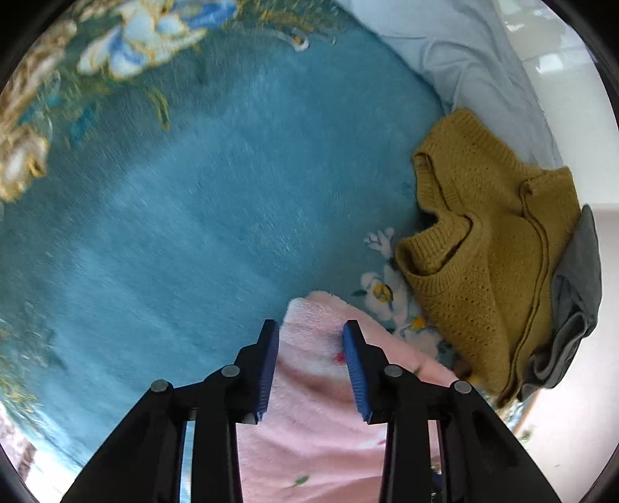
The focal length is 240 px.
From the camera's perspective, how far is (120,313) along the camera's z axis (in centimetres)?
13.7

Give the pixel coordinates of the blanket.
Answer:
[213, 217]

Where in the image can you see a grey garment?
(577, 310)

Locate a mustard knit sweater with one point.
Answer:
[484, 248]
